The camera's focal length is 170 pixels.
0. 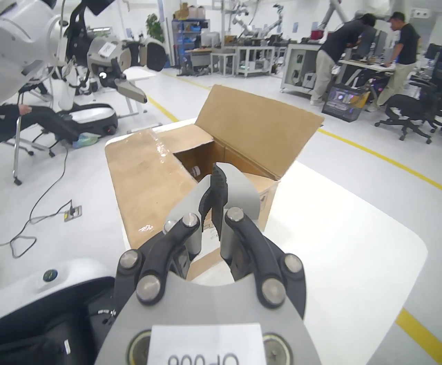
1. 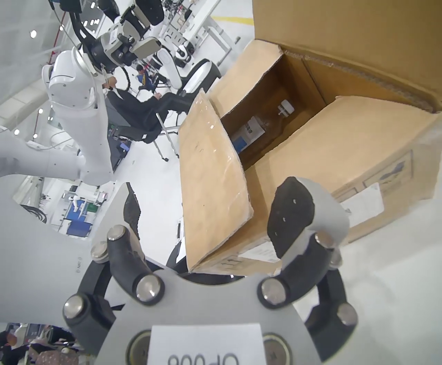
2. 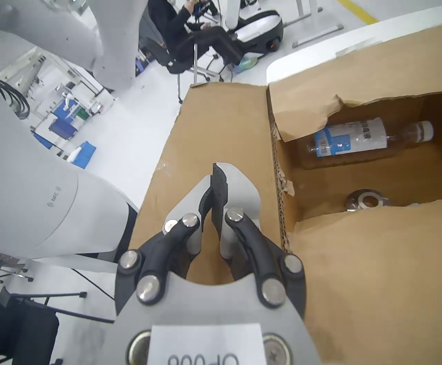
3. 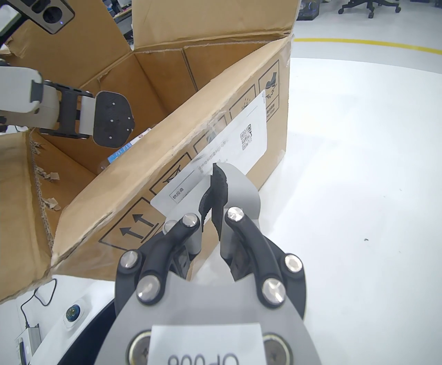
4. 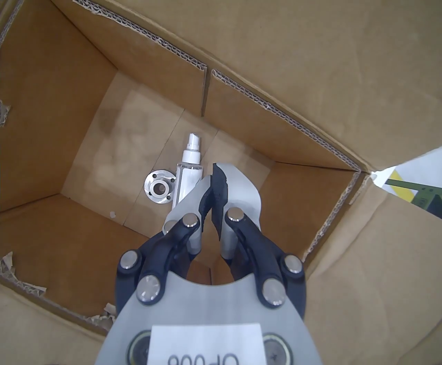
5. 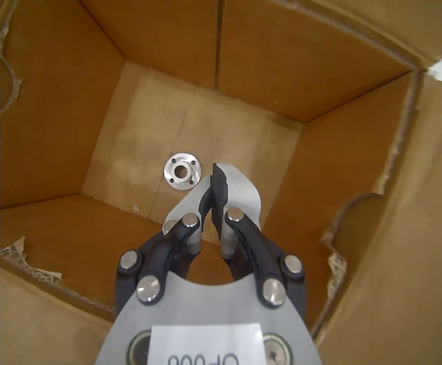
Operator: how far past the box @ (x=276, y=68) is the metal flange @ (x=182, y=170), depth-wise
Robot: Depth difference is 0.09 metres.
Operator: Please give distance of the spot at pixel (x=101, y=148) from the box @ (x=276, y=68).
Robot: Around 0.26 metres.
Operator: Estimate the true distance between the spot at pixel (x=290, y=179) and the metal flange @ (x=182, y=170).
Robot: 0.16 metres or so.
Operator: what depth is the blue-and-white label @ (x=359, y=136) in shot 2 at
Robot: Its depth is about 0.23 metres.
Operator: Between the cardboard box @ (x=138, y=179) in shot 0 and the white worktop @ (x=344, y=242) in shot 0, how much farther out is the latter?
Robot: Depth difference is 0.07 metres.
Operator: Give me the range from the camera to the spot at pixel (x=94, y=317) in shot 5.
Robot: Roughly 0.10 metres.
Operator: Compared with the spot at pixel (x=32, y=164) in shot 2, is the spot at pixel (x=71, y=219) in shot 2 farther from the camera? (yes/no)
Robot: yes
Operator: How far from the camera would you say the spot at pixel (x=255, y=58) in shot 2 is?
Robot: Roughly 1.85 metres.
